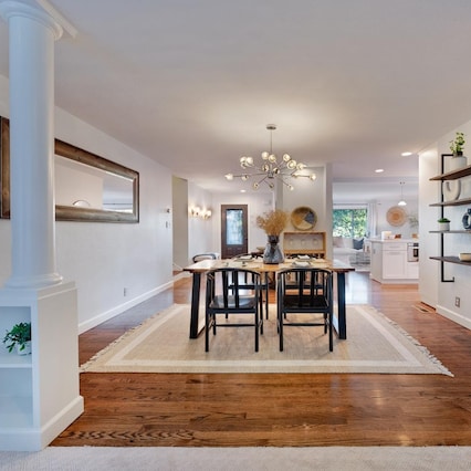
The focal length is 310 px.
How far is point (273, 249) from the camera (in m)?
3.461
